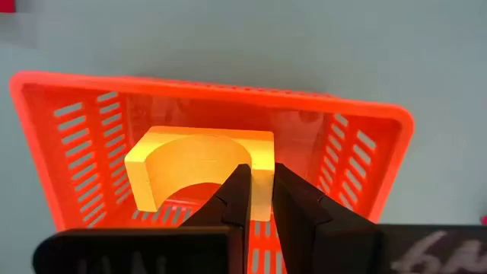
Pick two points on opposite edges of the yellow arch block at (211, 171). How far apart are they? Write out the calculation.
Actual size ≈ 5.9 cm
Endpoints: (125, 164), (273, 177)
Size in pixels = √((273 - 125)² + (177 - 164)²) = 149 px
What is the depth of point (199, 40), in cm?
13.7
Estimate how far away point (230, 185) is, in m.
0.083
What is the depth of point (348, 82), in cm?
13.7
